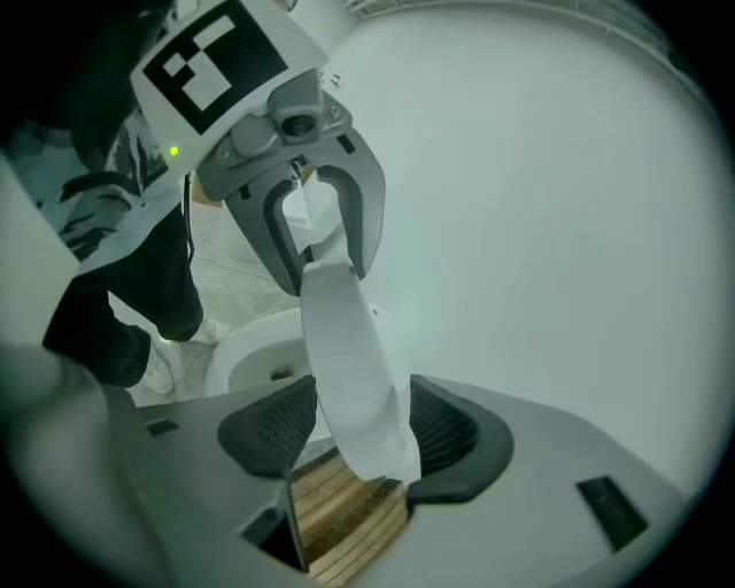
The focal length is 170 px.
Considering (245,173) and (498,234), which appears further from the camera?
(498,234)

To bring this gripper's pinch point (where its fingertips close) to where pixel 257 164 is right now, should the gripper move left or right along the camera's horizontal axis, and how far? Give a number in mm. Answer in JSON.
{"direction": "left", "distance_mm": 62}

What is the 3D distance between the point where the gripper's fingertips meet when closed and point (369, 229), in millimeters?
105

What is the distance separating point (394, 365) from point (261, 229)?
2.052ft

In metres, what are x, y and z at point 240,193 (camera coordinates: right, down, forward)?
(-0.084, -0.065, 0.091)

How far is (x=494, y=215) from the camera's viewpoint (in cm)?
49.0

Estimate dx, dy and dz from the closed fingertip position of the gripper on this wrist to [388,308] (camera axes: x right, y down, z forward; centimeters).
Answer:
(10.8, 2.5, 68.3)

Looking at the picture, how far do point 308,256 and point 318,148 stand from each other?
1.231m

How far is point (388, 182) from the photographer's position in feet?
2.549

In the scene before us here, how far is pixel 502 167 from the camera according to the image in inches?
17.59

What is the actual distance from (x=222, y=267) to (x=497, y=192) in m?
1.302

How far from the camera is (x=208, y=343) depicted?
59.4cm

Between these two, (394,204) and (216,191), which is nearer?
(216,191)

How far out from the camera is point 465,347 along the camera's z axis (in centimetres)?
56.2

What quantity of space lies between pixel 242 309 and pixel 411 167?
3.477ft

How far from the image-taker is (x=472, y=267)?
552 mm

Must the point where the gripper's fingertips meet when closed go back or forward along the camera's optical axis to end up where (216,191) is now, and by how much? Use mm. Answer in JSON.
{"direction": "back", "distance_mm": 24}

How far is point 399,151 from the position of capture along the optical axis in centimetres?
72.0

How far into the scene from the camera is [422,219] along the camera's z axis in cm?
68.1

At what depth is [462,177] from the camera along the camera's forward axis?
1.796 ft

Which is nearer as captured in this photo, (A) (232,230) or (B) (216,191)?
(B) (216,191)

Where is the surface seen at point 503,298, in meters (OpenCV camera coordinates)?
(0.448, 0.022, 0.484)

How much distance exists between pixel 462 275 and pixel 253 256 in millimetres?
1082

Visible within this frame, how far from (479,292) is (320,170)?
0.609 meters

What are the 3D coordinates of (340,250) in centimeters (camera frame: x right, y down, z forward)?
(-16.2, -25.0, 104.9)

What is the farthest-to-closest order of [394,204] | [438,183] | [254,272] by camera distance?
[254,272]
[394,204]
[438,183]

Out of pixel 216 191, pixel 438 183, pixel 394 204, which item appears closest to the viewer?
pixel 216 191
